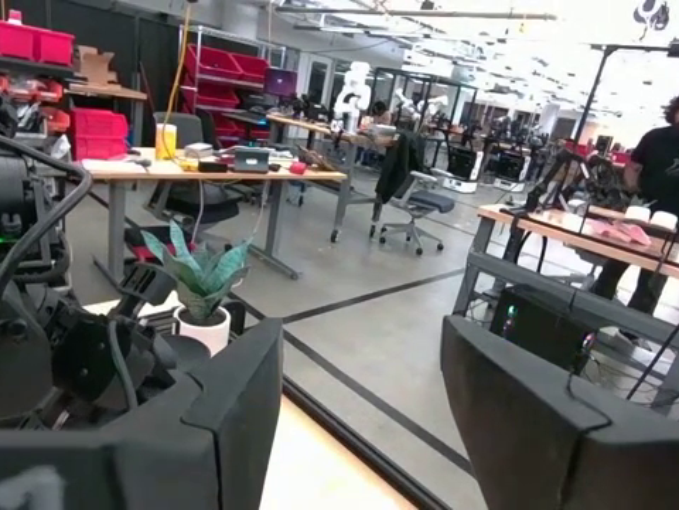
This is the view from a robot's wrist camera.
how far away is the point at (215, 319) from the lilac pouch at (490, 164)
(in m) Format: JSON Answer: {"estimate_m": null}
Which is at less depth: the point at (198, 298) or the point at (275, 274)? Format: JSON Answer: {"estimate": "point at (198, 298)"}
Tell me whether the person at (674, 142) is closer to the camera than the point at (279, 108). Format: JSON Answer: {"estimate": true}
